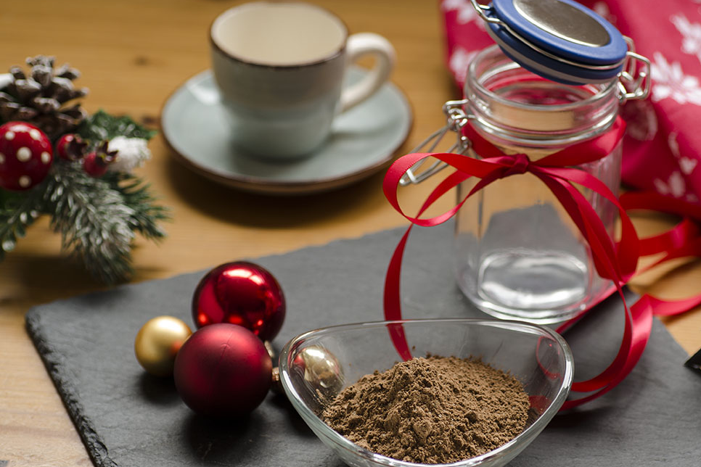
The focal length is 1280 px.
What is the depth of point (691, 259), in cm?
72.4
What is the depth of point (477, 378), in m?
0.593
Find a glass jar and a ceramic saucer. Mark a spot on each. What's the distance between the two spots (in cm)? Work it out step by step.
Glass jar: pixel (522, 208), depth ~ 69.9 cm
Ceramic saucer: pixel (294, 177), depth ~ 75.2 cm
Difference in the image plane ~ 13.2 cm
Depth difference = 75.2 - 69.9 = 5.3 cm
Total distance = sqrt(difference in the image plane**2 + depth difference**2) = sqrt(13.2**2 + 5.3**2) = 14.2 cm
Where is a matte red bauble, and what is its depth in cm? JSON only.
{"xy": [223, 370], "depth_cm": 58.3}
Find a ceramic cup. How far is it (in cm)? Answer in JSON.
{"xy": [289, 74], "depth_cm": 71.1}
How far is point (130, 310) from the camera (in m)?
0.665
